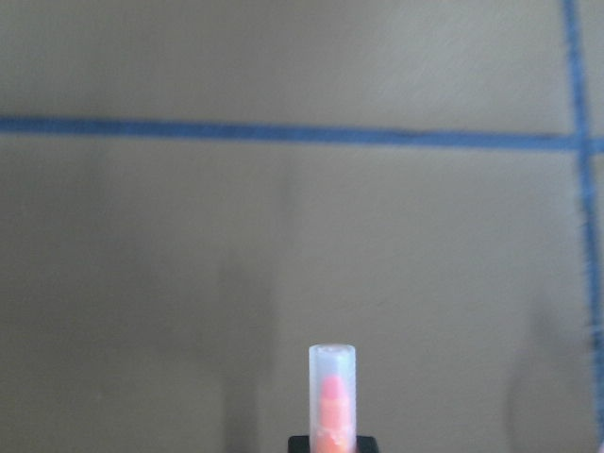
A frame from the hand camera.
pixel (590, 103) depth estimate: 10 inches
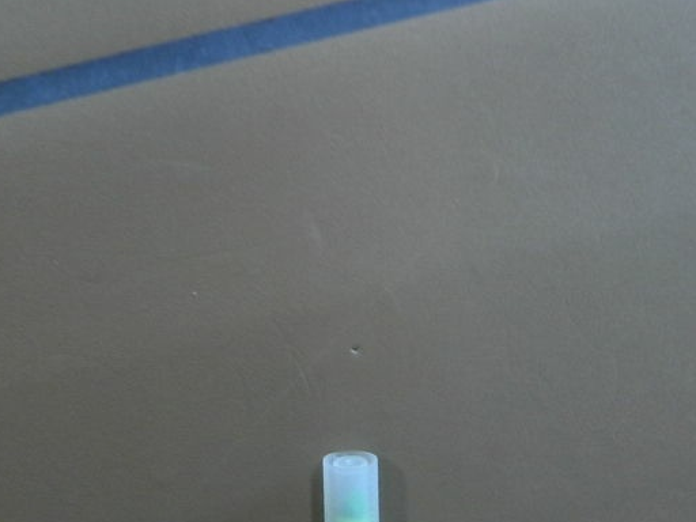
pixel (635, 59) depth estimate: 8 inches
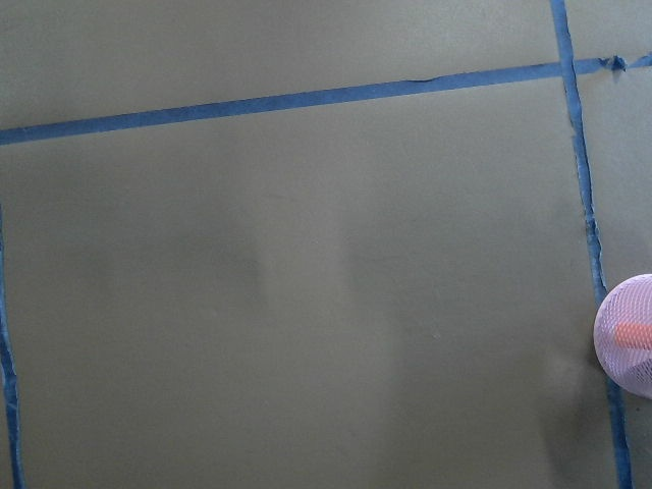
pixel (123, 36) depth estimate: 13 inches
